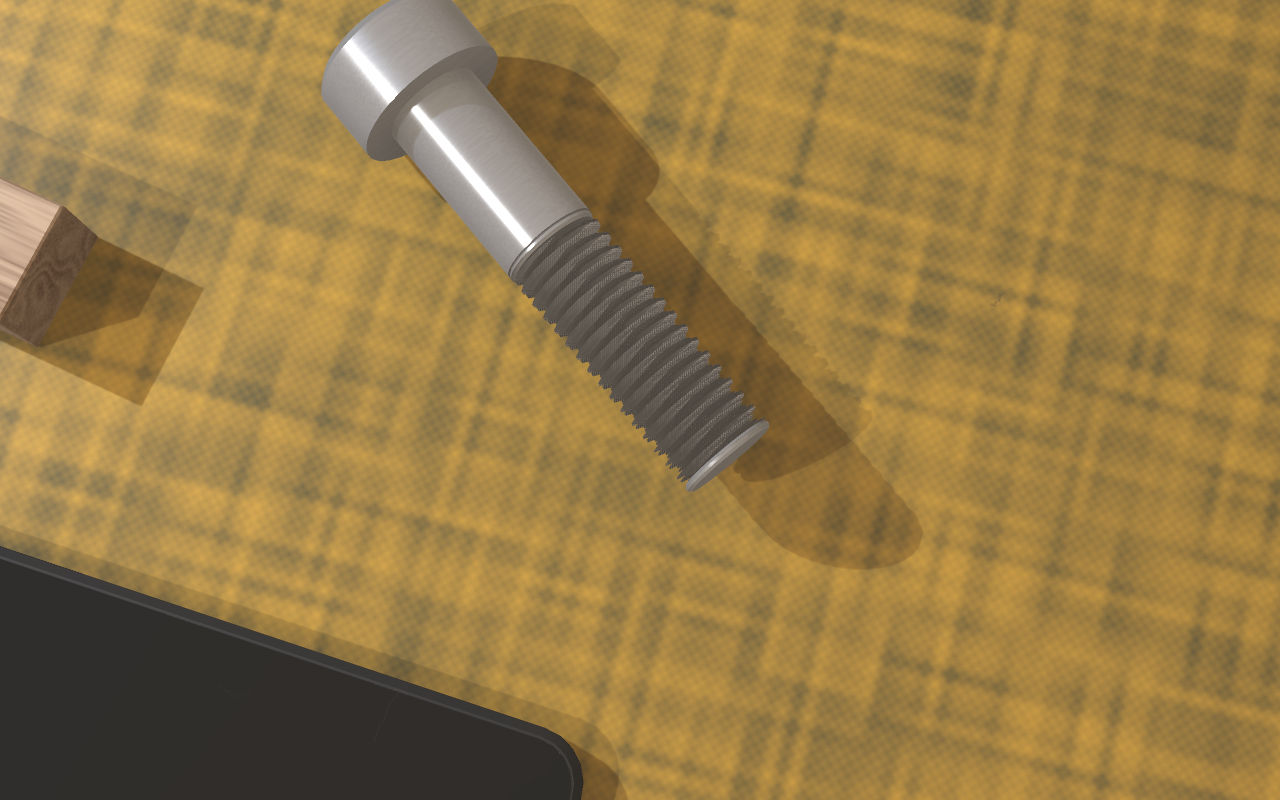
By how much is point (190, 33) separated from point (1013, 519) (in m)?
0.19

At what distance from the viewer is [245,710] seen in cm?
29.2

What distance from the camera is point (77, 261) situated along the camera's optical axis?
1.025 feet

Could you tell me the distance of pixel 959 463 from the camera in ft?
1.01

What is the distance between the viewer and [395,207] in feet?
1.04

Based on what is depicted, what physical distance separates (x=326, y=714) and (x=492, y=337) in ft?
0.25

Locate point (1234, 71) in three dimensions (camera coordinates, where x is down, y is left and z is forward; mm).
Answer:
(-66, -119, 325)

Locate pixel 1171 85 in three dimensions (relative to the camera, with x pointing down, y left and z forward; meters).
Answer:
(-0.063, -0.106, 0.324)

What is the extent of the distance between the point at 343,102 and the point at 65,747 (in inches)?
4.99

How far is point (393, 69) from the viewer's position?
11.47 inches

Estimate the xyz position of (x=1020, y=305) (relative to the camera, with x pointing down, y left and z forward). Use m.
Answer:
(-0.018, -0.074, 0.315)

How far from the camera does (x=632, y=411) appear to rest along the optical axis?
299 millimetres

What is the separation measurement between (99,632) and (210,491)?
0.03 metres

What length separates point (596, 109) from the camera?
32.2cm

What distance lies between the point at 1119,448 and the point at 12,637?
209 millimetres

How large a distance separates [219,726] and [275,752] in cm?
1.1

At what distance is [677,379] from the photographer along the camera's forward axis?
0.29m

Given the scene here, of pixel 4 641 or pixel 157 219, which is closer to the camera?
pixel 4 641

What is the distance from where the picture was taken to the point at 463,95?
297mm
